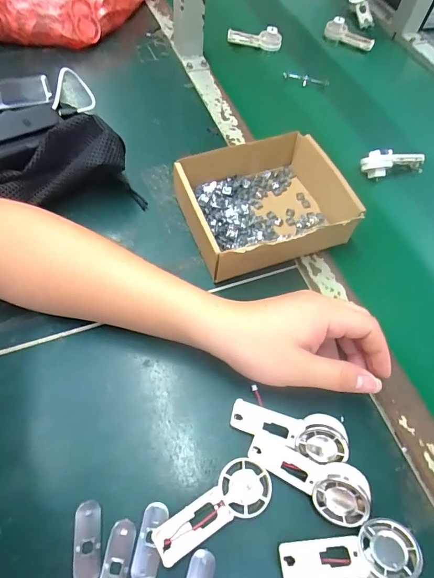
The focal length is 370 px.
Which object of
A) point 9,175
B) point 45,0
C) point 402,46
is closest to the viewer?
point 9,175

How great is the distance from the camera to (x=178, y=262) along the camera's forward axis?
40.2 cm

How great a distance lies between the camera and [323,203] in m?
0.426

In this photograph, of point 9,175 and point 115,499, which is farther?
point 9,175

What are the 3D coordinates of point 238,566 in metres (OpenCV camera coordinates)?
(0.015, 0.202, 0.267)

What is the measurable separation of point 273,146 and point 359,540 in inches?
15.57

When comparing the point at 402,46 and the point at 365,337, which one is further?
the point at 402,46

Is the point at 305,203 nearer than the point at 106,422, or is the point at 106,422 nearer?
the point at 106,422

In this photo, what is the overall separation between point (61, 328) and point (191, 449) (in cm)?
16.4

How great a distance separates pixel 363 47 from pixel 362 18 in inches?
4.23

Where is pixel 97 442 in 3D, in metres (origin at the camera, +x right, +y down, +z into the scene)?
(-0.099, 0.127, 0.305)

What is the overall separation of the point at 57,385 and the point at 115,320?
0.077m

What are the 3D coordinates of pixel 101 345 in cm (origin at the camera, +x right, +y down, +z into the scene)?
(-10.8, 5.3, 34.5)

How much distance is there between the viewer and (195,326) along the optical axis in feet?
0.980

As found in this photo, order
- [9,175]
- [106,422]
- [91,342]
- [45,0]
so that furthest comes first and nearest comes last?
[45,0]
[9,175]
[91,342]
[106,422]

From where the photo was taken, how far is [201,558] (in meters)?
0.266

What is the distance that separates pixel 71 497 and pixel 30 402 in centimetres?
8.5

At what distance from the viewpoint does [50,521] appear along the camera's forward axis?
0.273 metres

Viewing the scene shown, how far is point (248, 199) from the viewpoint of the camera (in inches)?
17.38

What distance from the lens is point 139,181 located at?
17.45 inches

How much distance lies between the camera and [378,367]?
31.3 centimetres

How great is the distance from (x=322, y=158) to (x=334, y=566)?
0.367m

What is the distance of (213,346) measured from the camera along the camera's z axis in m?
0.302
